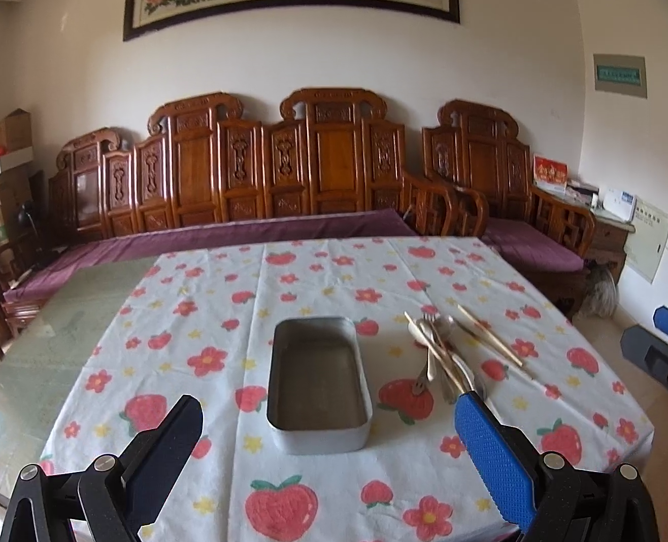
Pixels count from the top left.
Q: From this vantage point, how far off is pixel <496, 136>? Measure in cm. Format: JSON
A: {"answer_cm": 147.7}
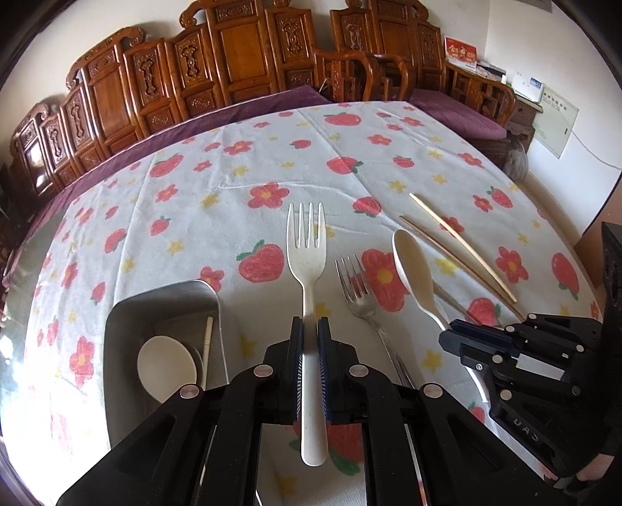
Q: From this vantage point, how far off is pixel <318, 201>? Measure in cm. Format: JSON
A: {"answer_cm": 29.1}
